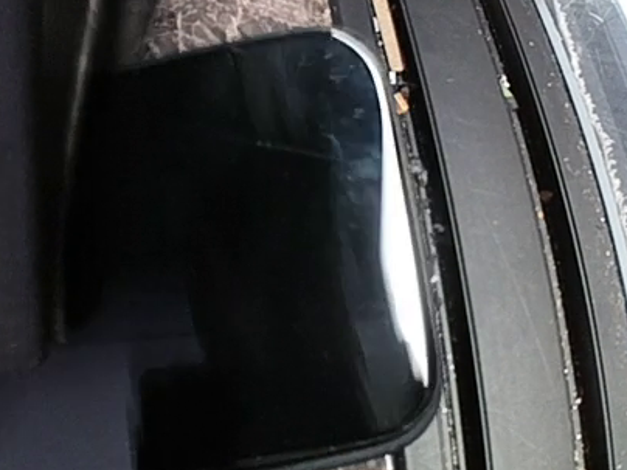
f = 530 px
In this image, is the surface at x=312, y=197 over 200 millimeters away from the camera? Return a boolean.
false
How far from the camera would you say the surface at x=495, y=439 is (millimeters)? No need to be exact. Just the number.
101
What distance is the surface at x=500, y=183 from the camera at (millimeters)? No need to be exact. Just the number.
118
What's the range from the camera to the surface at x=187, y=208 (millimeters)? No need to be exact. Just the number.
95
Is the surface at x=145, y=337 nearer the camera than the surface at x=612, y=230, or is it the reverse?
surface at x=145, y=337
Find the distance between the surface at x=523, y=193 and the camera. Use millimeters. No need to be exact. Just the number.
117
